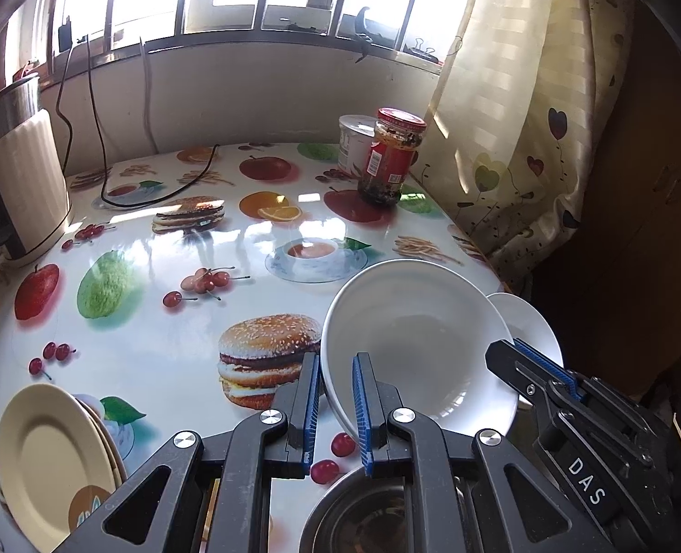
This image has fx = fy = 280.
Input: how far away is the surface at (268, 394) from the surface at (221, 359)
(A) 3.1 centimeters (B) 4.7 centimeters
Output: B
Input: how far away is the surface at (177, 230) from the surface at (289, 158)
(A) 24.3 centimeters (B) 57.1 centimeters (C) 37.2 centimeters (D) 15.8 centimeters
Output: A
Input: how far away is the surface at (209, 97) from the surface at (218, 360)
(A) 45.5 centimeters (B) 22.3 centimeters
Output: A
Input: Order the surface at (197, 91) and the surface at (177, 230) by distance to the camera: which is closest?
(A) the surface at (177, 230) (B) the surface at (197, 91)
Output: A
Input: closer to camera: the surface at (289, 158) or the surface at (268, 394)?
(A) the surface at (268, 394) (B) the surface at (289, 158)
Output: A
Input: Which object lies further away from the lens, the surface at (209, 97) or the surface at (218, 360)?
(A) the surface at (209, 97) (B) the surface at (218, 360)
Output: A
